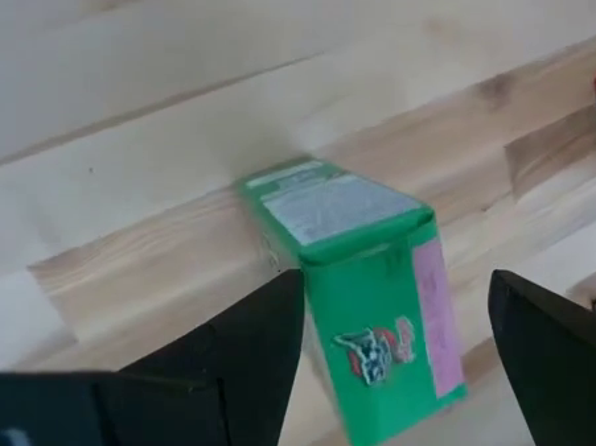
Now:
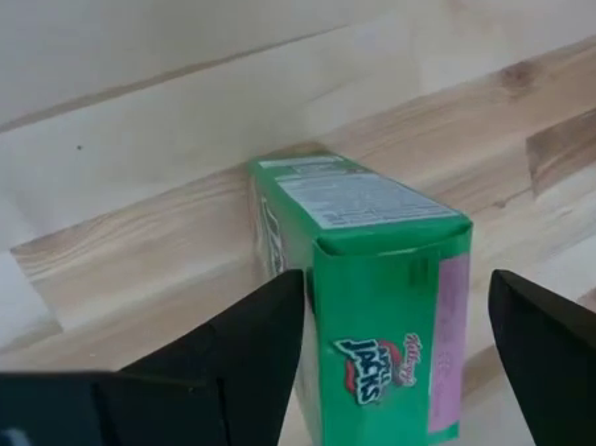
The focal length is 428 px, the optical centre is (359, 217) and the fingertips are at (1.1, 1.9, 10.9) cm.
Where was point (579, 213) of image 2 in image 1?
[559, 212]
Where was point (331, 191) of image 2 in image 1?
[309, 204]
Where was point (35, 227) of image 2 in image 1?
[50, 245]
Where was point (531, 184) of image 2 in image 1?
[512, 187]
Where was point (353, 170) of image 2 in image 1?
[331, 176]
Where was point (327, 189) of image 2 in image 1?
[306, 201]
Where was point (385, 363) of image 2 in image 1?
[383, 346]
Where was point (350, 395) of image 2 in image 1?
[359, 379]
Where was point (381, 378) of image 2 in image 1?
[382, 359]
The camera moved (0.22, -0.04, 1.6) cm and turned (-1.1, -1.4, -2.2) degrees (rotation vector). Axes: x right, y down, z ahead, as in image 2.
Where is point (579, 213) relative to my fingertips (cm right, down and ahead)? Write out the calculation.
In image 1: (559, 212)
Lens distortion: small
Without the rotation = (559, 212) rotated by (1.1, 1.4, 2.2) degrees = (572, 212)
Disparity in x = 572 - 579 = -7 px, too small to triangulate
Depth by eye ≈ 28.6 cm
Right of the camera = (x - centre x) × depth / focal length = (579 - 359) × 28.6 / 428 = 14.7 cm
Down from the camera = (y - centre y) × depth / focal length = (213 - 217) × 28.6 / 428 = -0.3 cm
From the fingertips = (right, down, depth) - fingertips = (14.7, -0.3, 28.6) - (1.1, 1.9, 10.9) = (13.6, -2.2, 17.7) cm
Between the fingers? no
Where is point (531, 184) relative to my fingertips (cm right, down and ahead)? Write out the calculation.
In image 1: (512, 187)
Lens distortion: small
Without the rotation = (512, 187) rotated by (1.1, 1.4, 2.2) degrees = (525, 185)
Disparity in x = 525 - 531 = -6 px, too small to triangulate
Depth by eye ≈ 26.4 cm
Right of the camera = (x - centre x) × depth / focal length = (531 - 359) × 26.4 / 428 = 10.6 cm
Down from the camera = (y - centre y) × depth / focal length = (184 - 217) × 26.4 / 428 = -2.0 cm
From the fingertips = (right, down, depth) - fingertips = (10.6, -2.0, 26.4) - (1.1, 1.9, 10.9) = (9.5, -3.9, 15.5) cm
Between the fingers? no
